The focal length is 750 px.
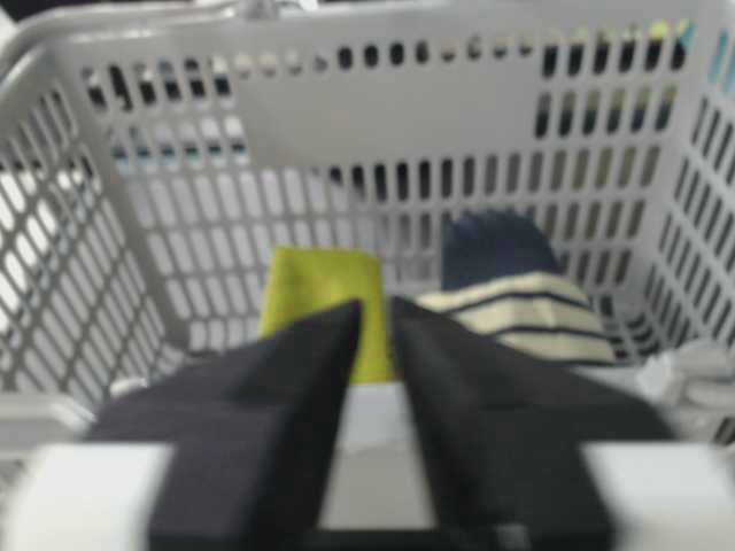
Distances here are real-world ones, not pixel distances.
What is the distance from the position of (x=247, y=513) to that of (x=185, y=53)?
30.5 centimetres

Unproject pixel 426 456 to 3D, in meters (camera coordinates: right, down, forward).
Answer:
(0.010, 0.028, 0.121)

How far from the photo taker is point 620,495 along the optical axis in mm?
68

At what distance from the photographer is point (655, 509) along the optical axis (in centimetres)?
6.6

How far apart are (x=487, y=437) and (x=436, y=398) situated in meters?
0.03

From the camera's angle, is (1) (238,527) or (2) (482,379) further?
(2) (482,379)

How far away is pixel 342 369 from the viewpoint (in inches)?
5.24

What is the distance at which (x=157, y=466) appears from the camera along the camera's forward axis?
0.231 feet

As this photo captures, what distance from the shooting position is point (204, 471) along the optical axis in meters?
0.07

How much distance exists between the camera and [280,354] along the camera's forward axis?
107 millimetres

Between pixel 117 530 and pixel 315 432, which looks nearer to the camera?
pixel 117 530

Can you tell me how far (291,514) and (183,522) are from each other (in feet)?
0.09

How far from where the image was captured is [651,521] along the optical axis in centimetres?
6.5

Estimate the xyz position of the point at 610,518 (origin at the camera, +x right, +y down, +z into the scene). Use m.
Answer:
(0.022, 0.020, 0.066)

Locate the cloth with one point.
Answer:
(316, 293)

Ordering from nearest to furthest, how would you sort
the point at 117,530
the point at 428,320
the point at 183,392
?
the point at 117,530
the point at 183,392
the point at 428,320

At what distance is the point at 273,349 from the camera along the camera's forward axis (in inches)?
4.32
